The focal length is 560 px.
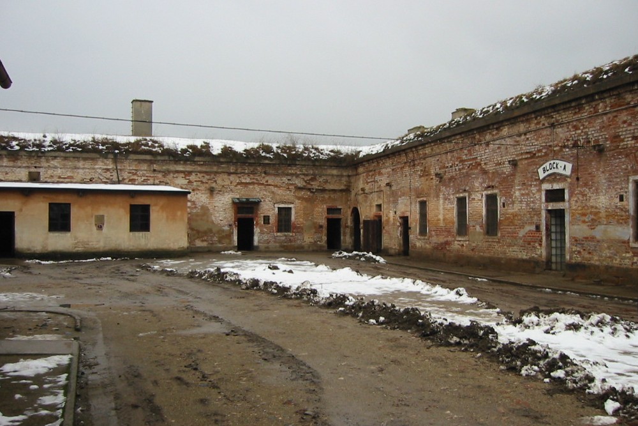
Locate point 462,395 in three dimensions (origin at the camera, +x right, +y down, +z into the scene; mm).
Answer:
(1517, 1933, 5934)

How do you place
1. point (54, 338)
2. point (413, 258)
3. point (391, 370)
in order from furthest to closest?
point (413, 258)
point (54, 338)
point (391, 370)

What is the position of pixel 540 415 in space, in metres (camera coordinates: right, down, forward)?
(2.11, 1.93, 5.34)

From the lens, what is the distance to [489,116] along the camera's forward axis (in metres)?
20.2

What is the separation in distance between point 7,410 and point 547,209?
1608 centimetres

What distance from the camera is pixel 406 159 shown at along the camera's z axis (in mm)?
25906

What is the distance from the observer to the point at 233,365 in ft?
23.4

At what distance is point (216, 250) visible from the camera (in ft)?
98.5

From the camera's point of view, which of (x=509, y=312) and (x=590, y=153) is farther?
(x=590, y=153)

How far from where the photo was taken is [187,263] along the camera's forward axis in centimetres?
2267

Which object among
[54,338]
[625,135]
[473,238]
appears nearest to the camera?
[54,338]

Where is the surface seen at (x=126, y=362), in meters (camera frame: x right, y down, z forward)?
(-2.50, 1.94, 7.28)

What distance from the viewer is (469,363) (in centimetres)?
721

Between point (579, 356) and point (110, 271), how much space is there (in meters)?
16.6

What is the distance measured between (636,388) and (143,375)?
215 inches

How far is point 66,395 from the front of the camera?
554cm

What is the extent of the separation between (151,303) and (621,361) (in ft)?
30.6

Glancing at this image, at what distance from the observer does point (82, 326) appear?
31.6 feet

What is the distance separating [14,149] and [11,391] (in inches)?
988

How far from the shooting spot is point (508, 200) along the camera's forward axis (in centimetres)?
1925

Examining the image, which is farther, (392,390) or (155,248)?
(155,248)

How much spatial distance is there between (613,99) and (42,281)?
1701cm

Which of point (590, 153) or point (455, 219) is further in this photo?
point (455, 219)
